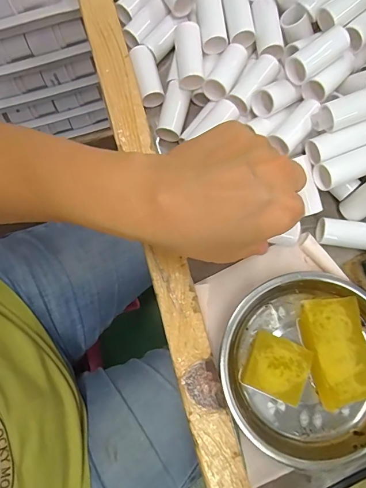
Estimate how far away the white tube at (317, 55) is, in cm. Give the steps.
Edges: (287, 76), (348, 33)
Physical size: about 5.6 cm
Size in the image = sqrt((348 - 287)^2 + (76 - 33)^2) = 75 px
Focal length: about 350 px
Distance from the camera = focal length * physical size / size in the image = 350 * 5.6 / 75 = 26.1 cm
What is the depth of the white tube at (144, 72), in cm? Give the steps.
Edges: (139, 45), (156, 106)
Physical size: about 5.4 cm
Size in the image = sqrt((156 - 139)^2 + (106 - 45)^2) = 63 px
Distance from the camera = focal length * physical size / size in the image = 350 * 5.4 / 63 = 30.0 cm
